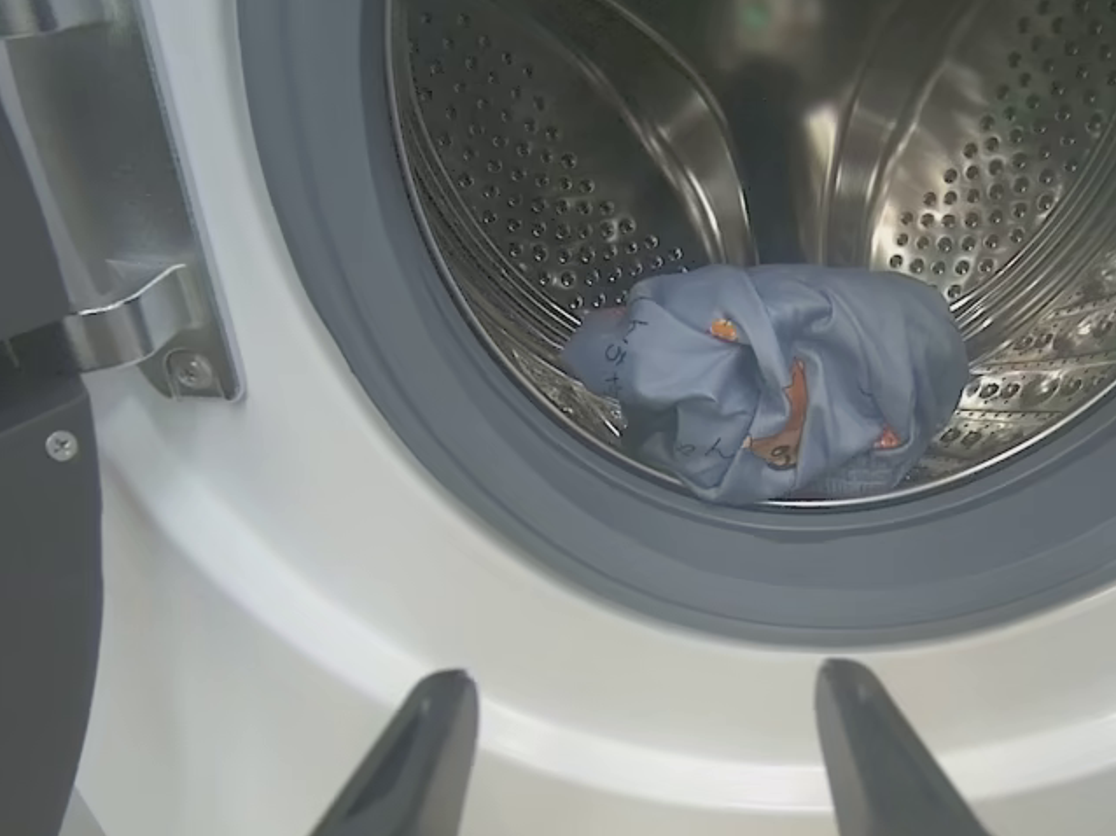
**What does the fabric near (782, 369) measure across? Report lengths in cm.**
8.9 cm

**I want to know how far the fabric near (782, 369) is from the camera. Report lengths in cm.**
31.2 cm

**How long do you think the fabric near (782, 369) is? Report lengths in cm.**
15.9 cm

